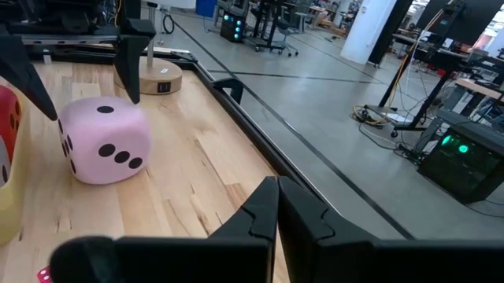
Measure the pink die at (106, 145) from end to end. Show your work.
Physical size ~ 10.1 cm
Edges: (99, 98), (112, 182)
Apparent size = sqrt((112 - 99)**2 + (182 - 98)**2) = 85 px
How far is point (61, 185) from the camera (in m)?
0.285
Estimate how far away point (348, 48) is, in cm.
495.9
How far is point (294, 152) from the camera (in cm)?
217.7
